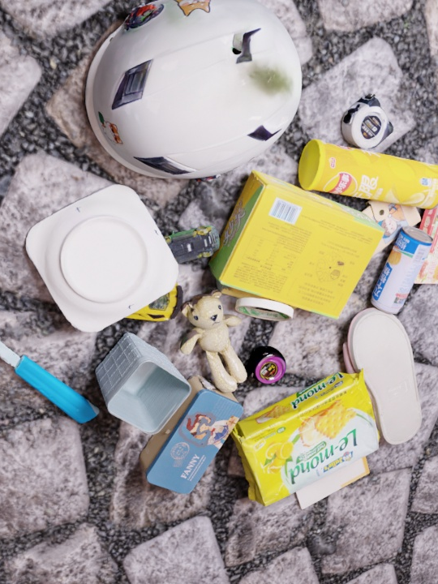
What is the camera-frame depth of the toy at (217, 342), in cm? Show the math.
Opposite edges: (214, 290), (225, 394)
Physical size across the view ≈ 15.3 cm
Size in pixels = √((225 − 214)² + (394 − 290)²) = 105 px
Focal length ≈ 740 px
Depth = focal length × physical size ÷ size in pixels = 740 × 15.3 ÷ 105 = 107.8 cm
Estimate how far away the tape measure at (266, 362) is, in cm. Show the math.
Opposite edges: (245, 364), (286, 364)
Physical size across the view ≈ 6.3 cm
Size in pixels = 286 − 245 = 41 px
Depth = focal length × physical size ÷ size in pixels = 740 × 6.3 ÷ 41 = 113.7 cm
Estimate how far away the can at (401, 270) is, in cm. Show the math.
Opposite edges: (419, 229), (382, 311)
Physical size across the view ≈ 14.2 cm
Size in pixels = √((419 − 382)² + (311 − 229)²) = 90 px
Depth = focal length × physical size ÷ size in pixels = 740 × 14.2 ÷ 90 = 116.8 cm
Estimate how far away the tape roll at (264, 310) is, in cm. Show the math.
Opposite edges: (235, 303), (293, 315)
Physical size across the view ≈ 8.7 cm
Size in pixels = √((293 − 235)² + (315 − 303)²) = 59 px
Depth = focal length × physical size ÷ size in pixels = 740 × 8.7 ÷ 59 = 109.1 cm
